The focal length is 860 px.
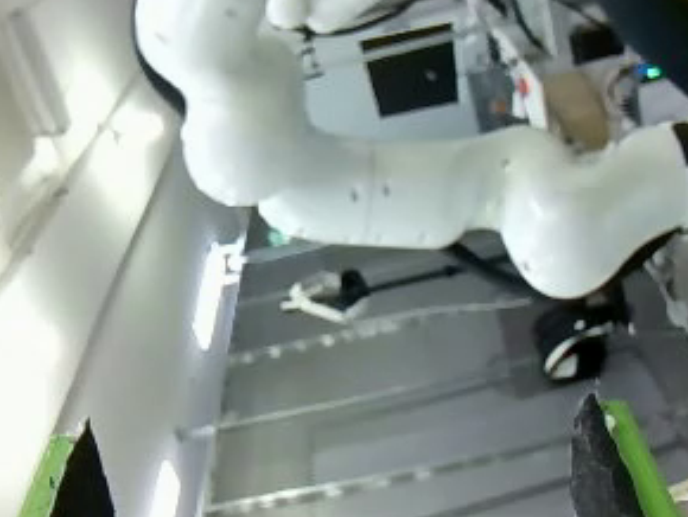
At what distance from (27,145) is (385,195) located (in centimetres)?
272.6

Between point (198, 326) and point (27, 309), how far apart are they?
5.703ft

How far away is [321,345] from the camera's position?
4666mm

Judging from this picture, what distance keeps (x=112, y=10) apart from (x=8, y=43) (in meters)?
1.478

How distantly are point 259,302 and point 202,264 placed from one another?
394 mm

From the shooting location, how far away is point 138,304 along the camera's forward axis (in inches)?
153.07

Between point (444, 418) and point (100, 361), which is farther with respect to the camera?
point (444, 418)

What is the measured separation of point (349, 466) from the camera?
4.080 m

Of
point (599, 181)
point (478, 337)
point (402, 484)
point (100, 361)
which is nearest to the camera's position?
point (599, 181)

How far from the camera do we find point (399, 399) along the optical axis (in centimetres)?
430.1

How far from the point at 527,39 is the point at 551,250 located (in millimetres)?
1805

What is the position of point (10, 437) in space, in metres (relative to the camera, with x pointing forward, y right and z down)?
(2.578, -1.051, 0.580)

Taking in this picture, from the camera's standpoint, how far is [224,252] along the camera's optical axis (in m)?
5.072

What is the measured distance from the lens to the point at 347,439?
4193 mm

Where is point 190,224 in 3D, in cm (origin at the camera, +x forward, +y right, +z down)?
(493.1, -87.9, -19.5)

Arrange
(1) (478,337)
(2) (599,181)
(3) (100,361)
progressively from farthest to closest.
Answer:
(1) (478,337)
(3) (100,361)
(2) (599,181)

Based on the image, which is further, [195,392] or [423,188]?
[195,392]

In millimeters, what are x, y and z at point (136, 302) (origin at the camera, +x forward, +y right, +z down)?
(3852, -938, 204)

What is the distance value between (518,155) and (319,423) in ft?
11.775

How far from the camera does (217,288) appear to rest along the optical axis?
4.845m

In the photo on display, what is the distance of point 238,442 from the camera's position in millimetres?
4280

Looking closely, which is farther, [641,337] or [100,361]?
[641,337]

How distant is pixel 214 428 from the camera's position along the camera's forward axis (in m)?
4.226
